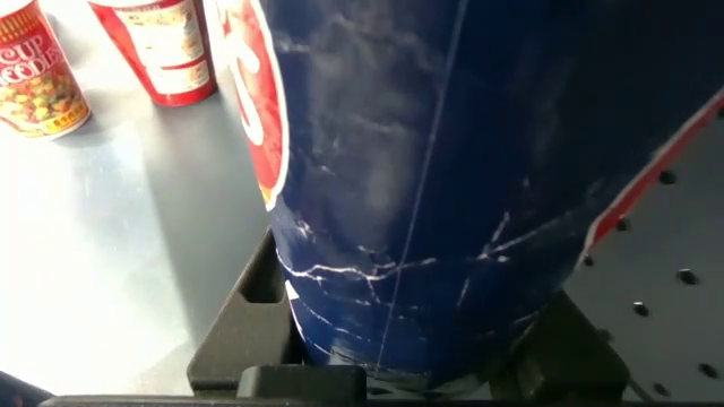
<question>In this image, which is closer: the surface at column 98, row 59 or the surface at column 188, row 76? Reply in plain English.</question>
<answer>The surface at column 188, row 76, it seems.</answer>
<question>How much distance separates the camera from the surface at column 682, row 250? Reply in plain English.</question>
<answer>Estimated at 11 centimetres.</answer>
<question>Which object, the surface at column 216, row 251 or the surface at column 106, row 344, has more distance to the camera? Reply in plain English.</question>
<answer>It's the surface at column 216, row 251.</answer>
